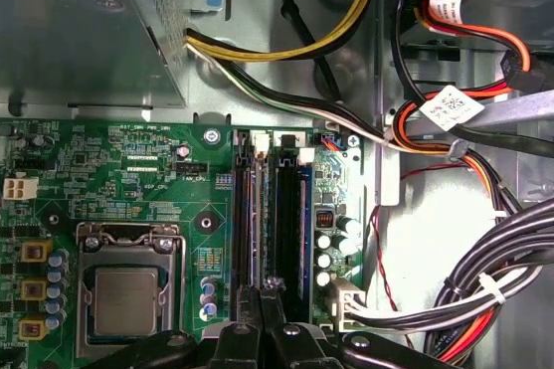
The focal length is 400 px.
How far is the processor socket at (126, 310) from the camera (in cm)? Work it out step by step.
Actual span ≈ 3.3 cm
Opposite edges: (126, 268), (126, 337)
Apparent span = 337 - 268 = 69 px
Distance = focal length * actual span / apparent span = 400 * 3.3 / 69 = 19.1 cm
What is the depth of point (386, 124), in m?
0.211
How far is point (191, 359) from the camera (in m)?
0.088
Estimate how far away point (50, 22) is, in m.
0.082
